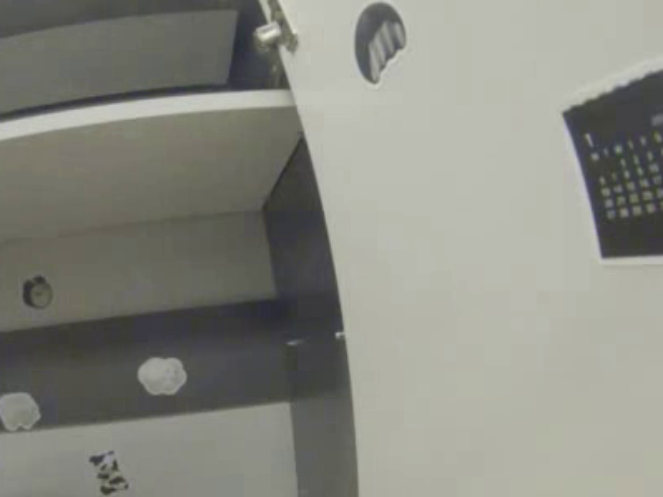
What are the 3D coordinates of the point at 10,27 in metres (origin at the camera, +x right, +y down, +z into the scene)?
(-0.250, -0.244, 0.377)

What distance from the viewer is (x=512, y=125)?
0.467ft

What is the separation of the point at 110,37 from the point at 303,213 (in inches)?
10.79

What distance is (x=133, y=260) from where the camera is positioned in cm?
53.3

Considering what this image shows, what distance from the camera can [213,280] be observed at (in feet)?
1.802

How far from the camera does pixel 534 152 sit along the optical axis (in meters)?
0.135

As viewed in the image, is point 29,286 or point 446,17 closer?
point 446,17

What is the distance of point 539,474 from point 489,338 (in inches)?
1.95

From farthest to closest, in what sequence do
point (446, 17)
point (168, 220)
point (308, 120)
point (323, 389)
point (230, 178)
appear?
1. point (168, 220)
2. point (230, 178)
3. point (323, 389)
4. point (308, 120)
5. point (446, 17)

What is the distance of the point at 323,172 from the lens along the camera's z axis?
0.304 m

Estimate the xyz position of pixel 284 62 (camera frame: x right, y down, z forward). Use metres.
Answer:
(-0.020, -0.140, 0.336)

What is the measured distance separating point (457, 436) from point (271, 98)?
26.1cm

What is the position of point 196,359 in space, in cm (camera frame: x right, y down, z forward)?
(-13.6, 12.9, 51.8)

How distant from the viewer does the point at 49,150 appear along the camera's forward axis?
0.324 metres

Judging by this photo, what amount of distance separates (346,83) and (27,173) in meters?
0.252

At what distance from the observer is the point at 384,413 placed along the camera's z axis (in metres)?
0.243

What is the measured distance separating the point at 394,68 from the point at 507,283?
10.3cm

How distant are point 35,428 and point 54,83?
43.0cm

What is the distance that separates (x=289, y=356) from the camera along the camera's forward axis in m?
0.517

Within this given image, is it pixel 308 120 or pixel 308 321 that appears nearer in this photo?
pixel 308 120

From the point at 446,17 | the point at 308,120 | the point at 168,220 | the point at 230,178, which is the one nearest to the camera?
the point at 446,17

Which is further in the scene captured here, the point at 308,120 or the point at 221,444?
the point at 221,444

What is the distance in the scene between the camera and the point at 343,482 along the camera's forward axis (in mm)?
340
